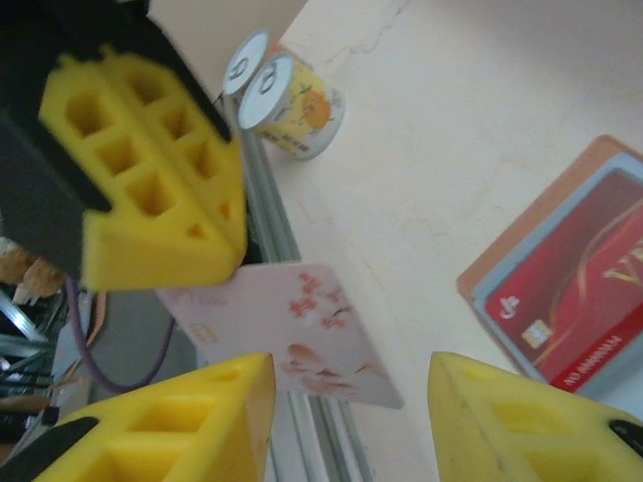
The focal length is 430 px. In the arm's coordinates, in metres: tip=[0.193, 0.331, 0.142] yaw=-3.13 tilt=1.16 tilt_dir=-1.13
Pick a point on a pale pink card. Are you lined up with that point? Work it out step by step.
Pale pink card: pixel (316, 319)
Where the gripper would land if it went straight down: (570, 416)
Offset right in the picture: about -0.018 m
Offset up in the picture: about 0.017 m
Picture right, in the arm's axes = (cos(yaw), sin(yaw)) = (cos(-3.13), sin(-3.13)) = (-1.000, -0.012)
Picture up, in the arm's axes = (-sin(yaw), cos(yaw)) = (0.012, -1.000)
Move = offset right * picture right + offset up * picture up = -0.018 * (-1.000, -0.012) + 0.017 * (0.012, -1.000) = (0.018, -0.017) m
Target = tip + move = (0.193, 0.331) + (0.018, -0.017) = (0.211, 0.314) m
Distance to move = sqrt(0.018^2 + (-0.017)^2) = 0.025 m
Lined up (within 0.02 m)? 0.025 >= 0.02, so no
